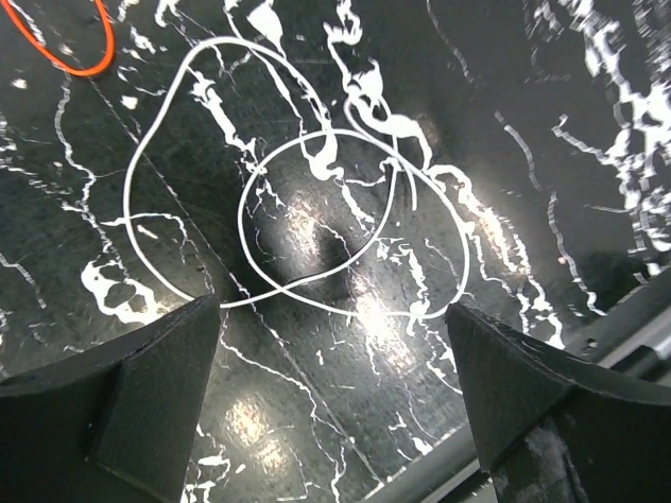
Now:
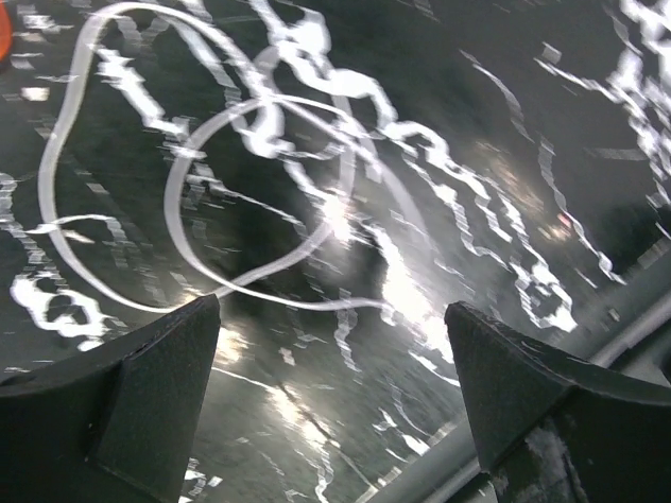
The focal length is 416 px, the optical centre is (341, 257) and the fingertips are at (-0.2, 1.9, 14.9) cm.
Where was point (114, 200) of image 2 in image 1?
[183, 202]
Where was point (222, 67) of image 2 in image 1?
[293, 99]
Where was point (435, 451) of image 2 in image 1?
[435, 453]
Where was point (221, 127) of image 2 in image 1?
[284, 149]
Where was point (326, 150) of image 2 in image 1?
[372, 178]
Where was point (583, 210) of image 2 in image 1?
[577, 253]
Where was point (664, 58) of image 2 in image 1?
[647, 138]
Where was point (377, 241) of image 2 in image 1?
[405, 260]
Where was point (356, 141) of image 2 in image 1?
[398, 174]
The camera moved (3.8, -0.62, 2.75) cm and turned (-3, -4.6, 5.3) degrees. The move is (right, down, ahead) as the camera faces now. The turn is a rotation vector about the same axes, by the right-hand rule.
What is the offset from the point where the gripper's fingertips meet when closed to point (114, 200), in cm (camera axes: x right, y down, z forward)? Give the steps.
Same point in image 1: (183, 202)
Lens distortion: small
Without the rotation = (183, 202) rotated by (3, 4.6, -5.3) degrees = (214, 195)
Disparity in x = 214 - 114 = 100 px
Pixels from centre = 214 - 341 = -127 px
Depth = (focal length * move right - pixels from centre * move ahead) / disparity = (416 * 3.8 - (-127) * 2.75) / 100 = (1580.8 - (-349.25)) / 100 = 1930.05 / 100 = 19.3 cm
Right of the camera = (x - centre x) * depth / focal length = (114 - 341) * 19.3 / 416 = -10.5 cm
Down from the camera = (y - centre y) * depth / focal length = (200 - 257) * 19.3 / 416 = -2.6 cm
Offset = (right, down, depth) - fingertips = (-10.5, -2.6, 19.3) - (-0.2, 1.9, 14.9) = (-10.3, -4.5, 4.4) cm
Between the fingers? no
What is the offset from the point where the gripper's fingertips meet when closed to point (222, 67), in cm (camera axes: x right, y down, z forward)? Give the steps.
Same point in image 1: (293, 99)
Lens distortion: small
Without the rotation = (293, 99) rotated by (3, 4.6, -5.3) degrees = (310, 79)
Disparity in x = 310 - 222 = 88 px
Pixels from centre = 310 - 341 = -31 px
Depth = (focal length * move right - pixels from centre * move ahead) / disparity = (416 * 3.8 - (-31) * 2.75) / 88 = (1580.8 - (-85.25)) / 88 = 1666.05 / 88 = 18.9 cm
Right of the camera = (x - centre x) * depth / focal length = (222 - 341) * 18.9 / 416 = -5.4 cm
Down from the camera = (y - centre y) * depth / focal length = (67 - 257) * 18.9 / 416 = -8.6 cm
Offset = (right, down, depth) - fingertips = (-5.4, -8.6, 18.9) - (-0.2, 1.9, 14.9) = (-5.2, -10.5, 4.0) cm
Between the fingers? no
